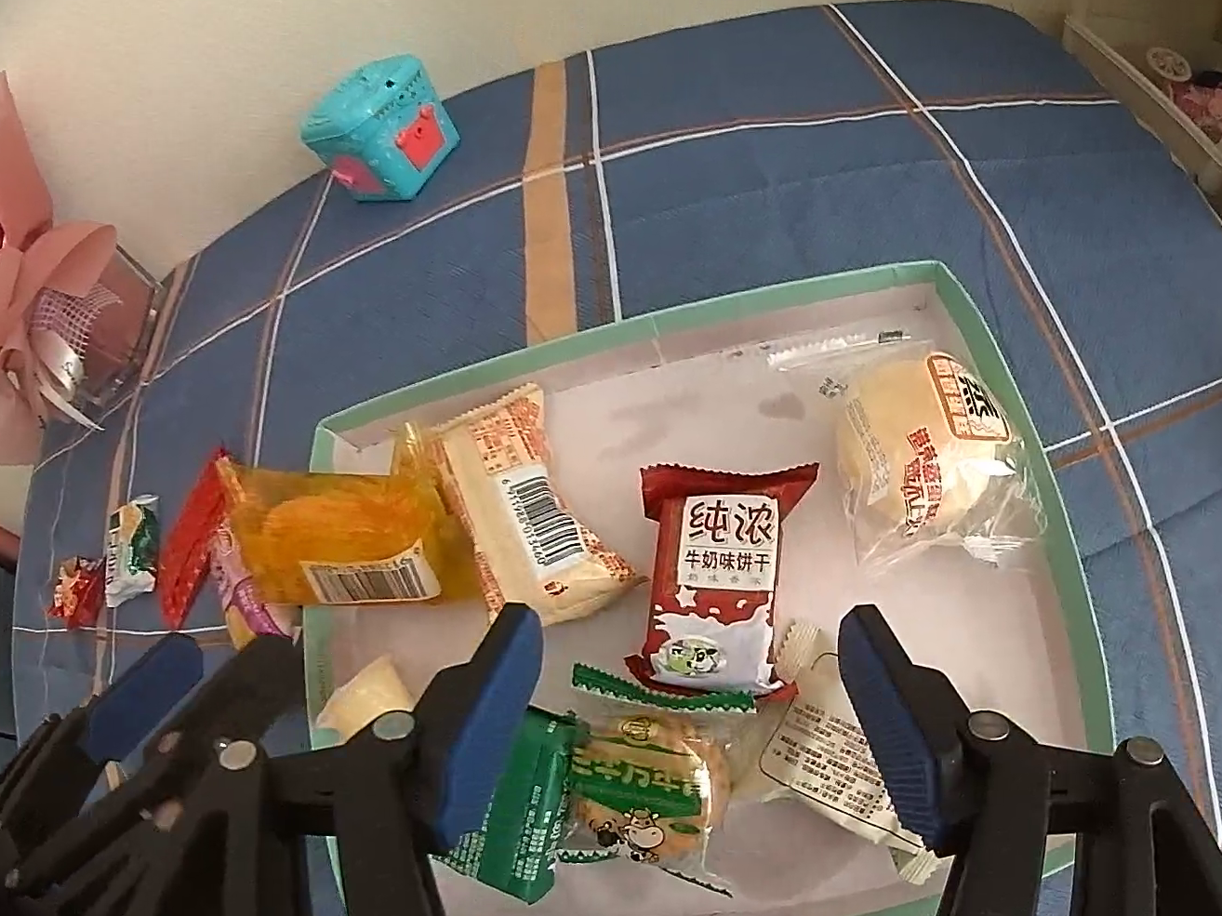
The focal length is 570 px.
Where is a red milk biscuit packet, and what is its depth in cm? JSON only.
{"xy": [712, 584], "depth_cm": 18.2}
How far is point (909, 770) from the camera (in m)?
0.07
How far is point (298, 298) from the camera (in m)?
0.32
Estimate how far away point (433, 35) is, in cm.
32.6
